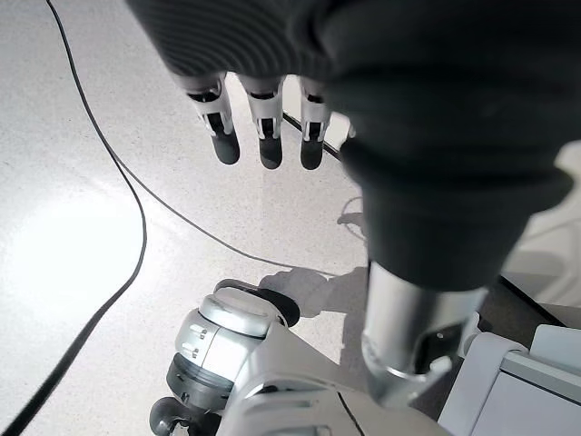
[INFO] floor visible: Yes
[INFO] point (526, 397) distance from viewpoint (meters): 0.440
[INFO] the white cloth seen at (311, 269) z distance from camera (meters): White cloth not visible
